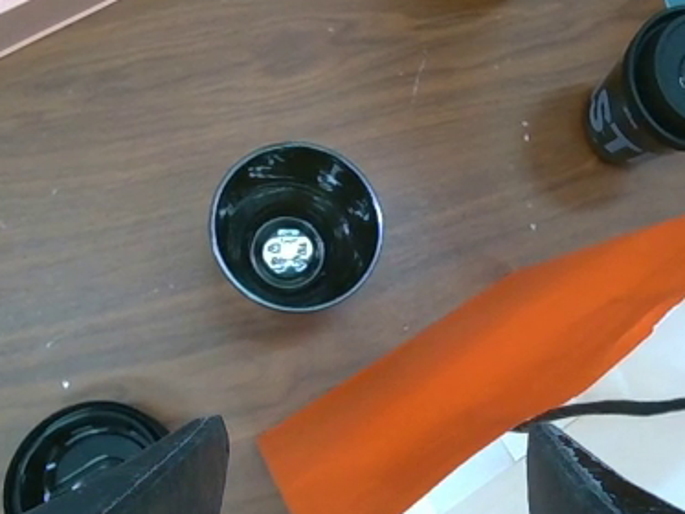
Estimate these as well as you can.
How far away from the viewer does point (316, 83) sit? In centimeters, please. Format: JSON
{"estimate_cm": 49}
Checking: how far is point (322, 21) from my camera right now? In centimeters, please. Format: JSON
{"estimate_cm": 50}
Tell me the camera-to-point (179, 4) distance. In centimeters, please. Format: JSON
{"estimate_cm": 49}
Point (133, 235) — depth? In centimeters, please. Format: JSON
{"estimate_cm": 46}
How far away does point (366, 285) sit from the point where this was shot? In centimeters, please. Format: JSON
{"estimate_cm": 48}
